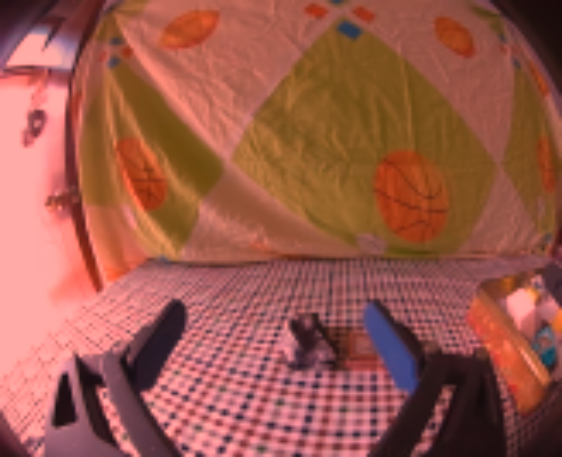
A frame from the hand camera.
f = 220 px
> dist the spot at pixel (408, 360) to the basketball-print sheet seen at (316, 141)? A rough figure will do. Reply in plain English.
Best guess: 31 cm.
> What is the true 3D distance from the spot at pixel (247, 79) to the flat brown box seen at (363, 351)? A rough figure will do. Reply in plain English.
Around 41 cm.
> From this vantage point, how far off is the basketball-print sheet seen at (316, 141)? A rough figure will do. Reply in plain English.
Close to 30 cm.
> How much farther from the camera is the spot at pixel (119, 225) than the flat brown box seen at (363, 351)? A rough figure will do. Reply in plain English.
27 cm behind.
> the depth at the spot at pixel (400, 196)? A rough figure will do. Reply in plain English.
Depth: 30 cm.
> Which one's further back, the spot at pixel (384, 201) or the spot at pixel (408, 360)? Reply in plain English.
That would be the spot at pixel (384, 201).
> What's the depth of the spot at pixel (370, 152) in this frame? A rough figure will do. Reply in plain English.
Looks like 29 cm.
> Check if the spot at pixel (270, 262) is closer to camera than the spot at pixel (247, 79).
No.
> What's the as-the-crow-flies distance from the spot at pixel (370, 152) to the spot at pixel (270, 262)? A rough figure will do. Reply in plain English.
Estimated: 27 cm.
